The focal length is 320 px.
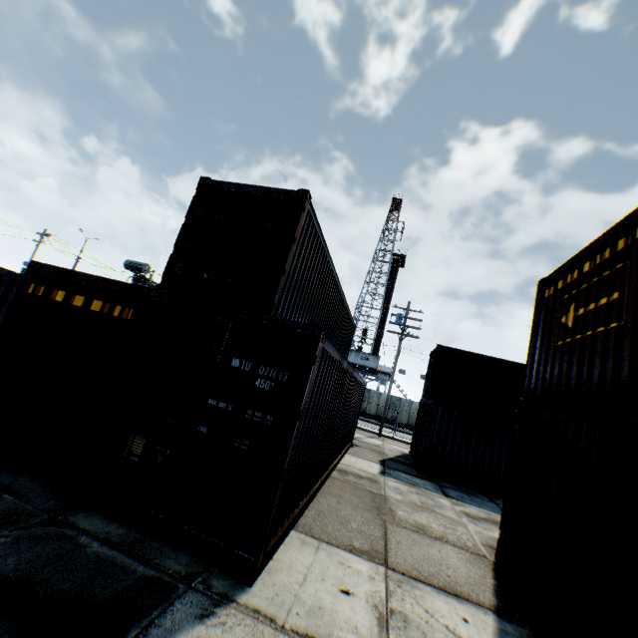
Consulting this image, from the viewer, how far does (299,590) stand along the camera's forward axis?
3678mm

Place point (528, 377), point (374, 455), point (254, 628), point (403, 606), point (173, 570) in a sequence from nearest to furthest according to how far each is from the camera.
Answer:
point (254, 628) → point (173, 570) → point (403, 606) → point (528, 377) → point (374, 455)

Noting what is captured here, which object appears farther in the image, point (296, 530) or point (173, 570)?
point (296, 530)

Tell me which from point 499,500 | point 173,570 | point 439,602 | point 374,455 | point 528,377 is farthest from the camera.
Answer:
point 374,455

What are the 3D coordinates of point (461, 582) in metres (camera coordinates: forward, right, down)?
(4.92, 2.19, 4.07)

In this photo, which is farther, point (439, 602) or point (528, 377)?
point (528, 377)

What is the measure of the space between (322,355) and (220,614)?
301cm

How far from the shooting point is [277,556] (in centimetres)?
423

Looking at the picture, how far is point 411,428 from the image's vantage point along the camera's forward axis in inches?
1444

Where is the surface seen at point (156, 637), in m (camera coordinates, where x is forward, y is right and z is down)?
(2.60, -1.33, 2.60)

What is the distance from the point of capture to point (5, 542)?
10.4ft

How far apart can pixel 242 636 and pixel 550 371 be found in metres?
6.39

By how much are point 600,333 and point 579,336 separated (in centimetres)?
56

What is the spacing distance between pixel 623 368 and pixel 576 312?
1.78 m

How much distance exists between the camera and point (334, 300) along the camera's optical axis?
11.4 m

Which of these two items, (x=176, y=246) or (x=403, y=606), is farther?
(x=176, y=246)

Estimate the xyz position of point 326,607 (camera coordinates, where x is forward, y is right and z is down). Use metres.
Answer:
(3.52, 0.08, 3.19)

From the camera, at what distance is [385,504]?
7.65 m

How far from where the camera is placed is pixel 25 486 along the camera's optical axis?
420 cm

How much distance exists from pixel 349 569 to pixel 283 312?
451cm

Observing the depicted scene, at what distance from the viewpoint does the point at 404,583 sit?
4.45m

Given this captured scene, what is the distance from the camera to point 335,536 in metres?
5.27

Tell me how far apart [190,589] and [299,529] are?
2270 millimetres
